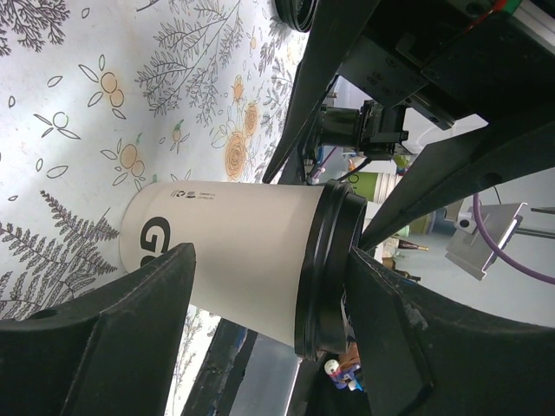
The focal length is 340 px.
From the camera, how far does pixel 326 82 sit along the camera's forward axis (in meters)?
0.145

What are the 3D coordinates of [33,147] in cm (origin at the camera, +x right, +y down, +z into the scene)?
(-9.1, -2.4, 12.9)

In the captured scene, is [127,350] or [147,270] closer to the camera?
[127,350]

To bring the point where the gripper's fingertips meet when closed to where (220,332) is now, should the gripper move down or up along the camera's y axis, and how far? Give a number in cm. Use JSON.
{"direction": "down", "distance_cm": 10.0}

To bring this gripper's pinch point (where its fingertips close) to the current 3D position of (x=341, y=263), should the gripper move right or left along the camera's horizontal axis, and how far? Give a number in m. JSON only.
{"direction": "right", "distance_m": 0.030}

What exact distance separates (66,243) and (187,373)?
17.5 cm

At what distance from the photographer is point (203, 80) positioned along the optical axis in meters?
0.229

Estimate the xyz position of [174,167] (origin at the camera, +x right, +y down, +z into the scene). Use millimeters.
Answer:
(-61, -27, 215)

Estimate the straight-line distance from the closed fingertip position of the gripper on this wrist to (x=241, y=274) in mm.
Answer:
15

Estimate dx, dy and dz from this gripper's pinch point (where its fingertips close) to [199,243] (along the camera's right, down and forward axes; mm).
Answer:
(-32, -3, 9)

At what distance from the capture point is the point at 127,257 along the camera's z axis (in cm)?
18.0

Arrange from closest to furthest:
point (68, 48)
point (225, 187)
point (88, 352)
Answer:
point (88, 352) < point (68, 48) < point (225, 187)

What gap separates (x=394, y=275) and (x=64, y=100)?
142 mm

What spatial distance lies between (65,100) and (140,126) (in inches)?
1.80

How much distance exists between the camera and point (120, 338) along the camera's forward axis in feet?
0.253

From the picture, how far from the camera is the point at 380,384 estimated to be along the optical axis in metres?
0.097

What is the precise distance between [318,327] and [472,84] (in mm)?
118

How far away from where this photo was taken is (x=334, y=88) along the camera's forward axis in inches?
25.18

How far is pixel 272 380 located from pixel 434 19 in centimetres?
57.8

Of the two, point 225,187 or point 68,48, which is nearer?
point 68,48

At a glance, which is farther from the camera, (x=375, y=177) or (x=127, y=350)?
(x=375, y=177)

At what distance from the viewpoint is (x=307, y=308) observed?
0.449 feet

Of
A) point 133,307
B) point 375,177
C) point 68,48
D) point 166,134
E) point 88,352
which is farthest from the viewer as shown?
point 375,177

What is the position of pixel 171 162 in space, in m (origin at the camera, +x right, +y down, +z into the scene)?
(-0.062, -0.030, 0.211)

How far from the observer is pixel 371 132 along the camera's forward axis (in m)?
0.494

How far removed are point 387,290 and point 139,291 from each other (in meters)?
0.067

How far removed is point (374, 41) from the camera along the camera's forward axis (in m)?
0.152
